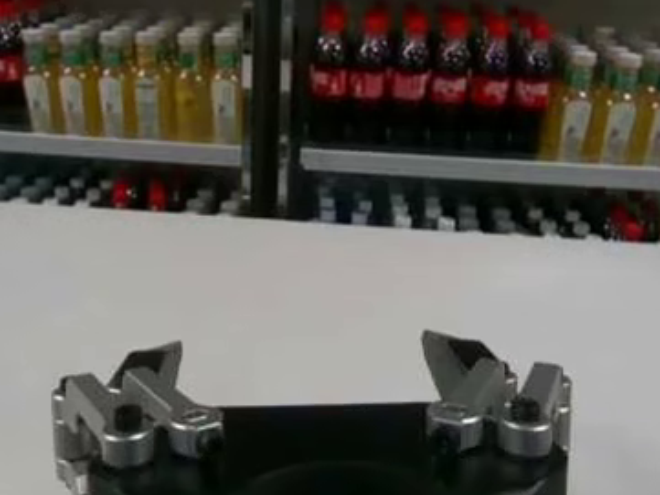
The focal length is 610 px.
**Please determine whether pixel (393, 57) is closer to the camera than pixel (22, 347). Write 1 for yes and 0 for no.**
0

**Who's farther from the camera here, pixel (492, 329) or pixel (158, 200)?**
Pixel (158, 200)

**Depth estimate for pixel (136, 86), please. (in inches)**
43.3 in

